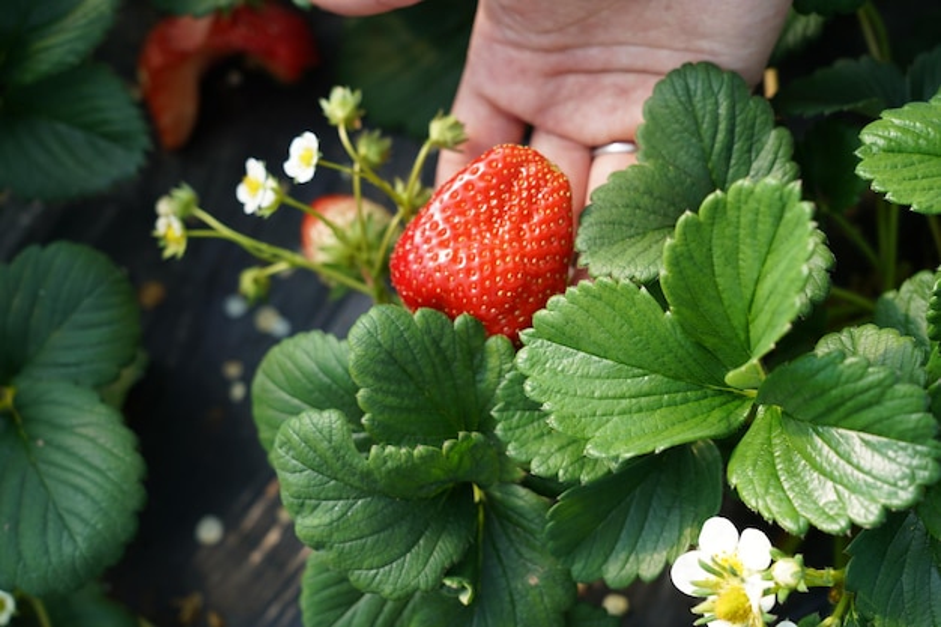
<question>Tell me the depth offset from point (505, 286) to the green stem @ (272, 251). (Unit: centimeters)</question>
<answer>Estimated 6.4 cm.</answer>
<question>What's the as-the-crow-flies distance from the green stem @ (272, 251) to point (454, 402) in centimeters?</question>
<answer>Best guess: 9.8 cm.</answer>
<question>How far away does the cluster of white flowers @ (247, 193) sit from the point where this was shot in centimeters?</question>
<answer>47.1 cm or so.</answer>
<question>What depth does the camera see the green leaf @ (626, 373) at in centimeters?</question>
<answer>About 37.2 cm from the camera.</answer>
